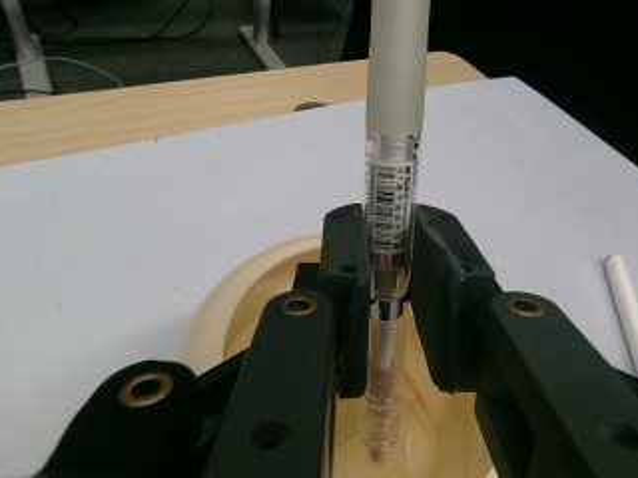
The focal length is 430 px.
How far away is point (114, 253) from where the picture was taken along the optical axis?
243 mm

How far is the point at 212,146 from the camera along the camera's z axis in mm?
312

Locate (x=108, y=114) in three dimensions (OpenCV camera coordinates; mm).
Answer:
(-162, -96, 349)

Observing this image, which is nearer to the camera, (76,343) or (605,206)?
(76,343)

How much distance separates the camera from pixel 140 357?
20.8 centimetres

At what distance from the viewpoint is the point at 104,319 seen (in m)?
0.218

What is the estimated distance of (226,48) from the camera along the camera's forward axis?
5.426ft

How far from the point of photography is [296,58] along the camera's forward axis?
168.8 centimetres

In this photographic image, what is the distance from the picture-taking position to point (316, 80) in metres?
0.433

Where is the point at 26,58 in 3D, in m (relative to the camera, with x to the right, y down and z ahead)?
(-0.847, -0.527, 1.335)

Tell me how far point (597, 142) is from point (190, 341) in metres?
0.443

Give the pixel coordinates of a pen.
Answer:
[393,180]

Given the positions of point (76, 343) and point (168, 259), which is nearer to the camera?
point (76, 343)

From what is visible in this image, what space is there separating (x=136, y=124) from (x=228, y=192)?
0.385ft

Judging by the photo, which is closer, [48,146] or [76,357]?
[76,357]

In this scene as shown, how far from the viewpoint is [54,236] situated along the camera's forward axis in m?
0.245

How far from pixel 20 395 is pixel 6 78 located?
4.850 feet

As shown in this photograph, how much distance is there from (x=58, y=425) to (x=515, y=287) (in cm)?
25.1
